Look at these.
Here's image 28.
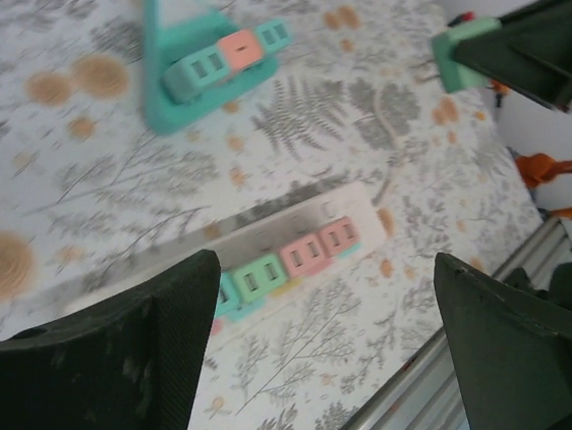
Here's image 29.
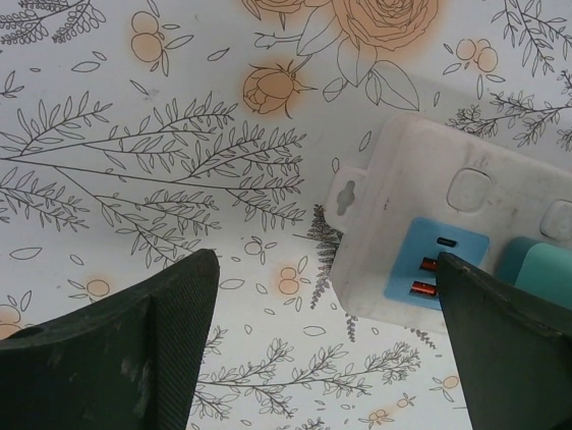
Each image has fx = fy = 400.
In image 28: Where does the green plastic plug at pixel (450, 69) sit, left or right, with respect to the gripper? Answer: Right
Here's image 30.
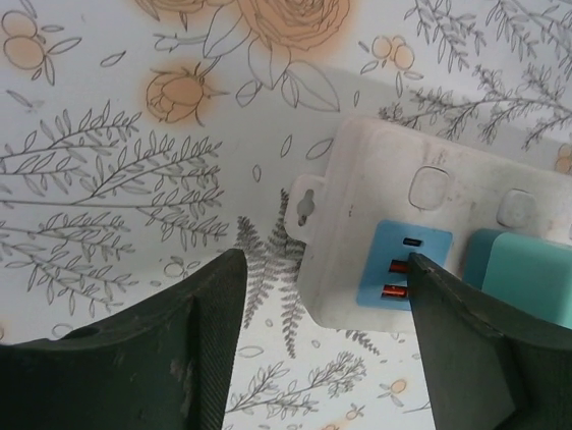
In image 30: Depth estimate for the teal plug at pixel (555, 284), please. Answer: 11.7 centimetres
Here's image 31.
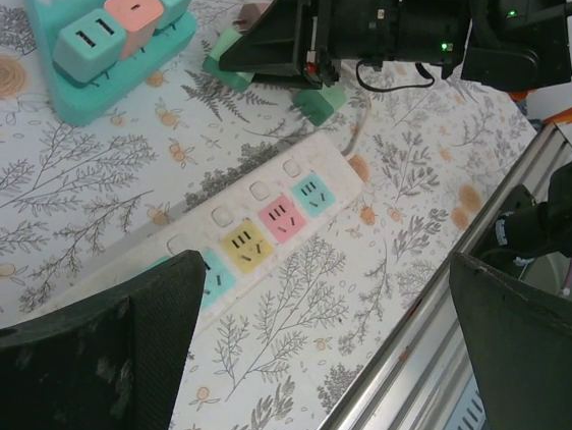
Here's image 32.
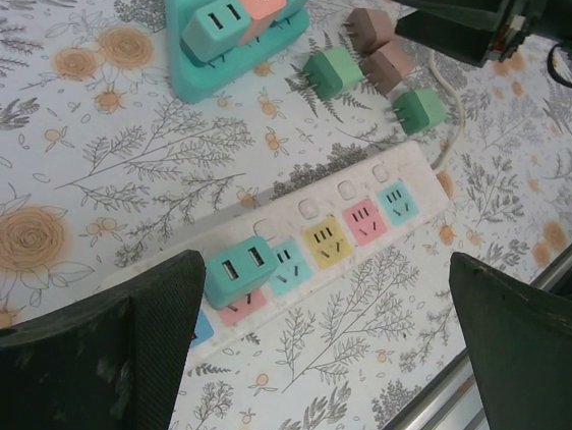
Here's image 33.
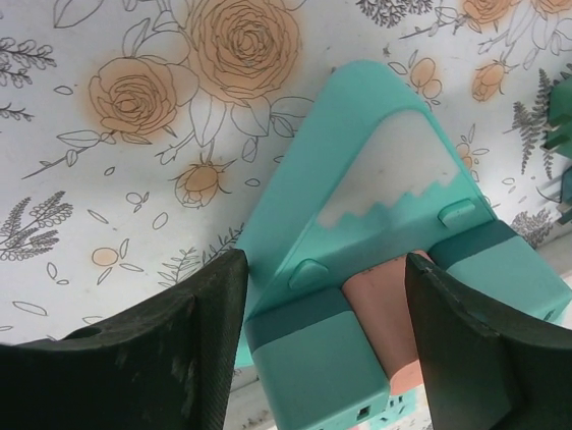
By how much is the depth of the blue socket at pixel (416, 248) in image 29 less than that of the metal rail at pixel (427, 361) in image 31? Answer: 25.7 centimetres
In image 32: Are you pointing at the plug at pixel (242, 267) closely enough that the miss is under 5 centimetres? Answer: Nope
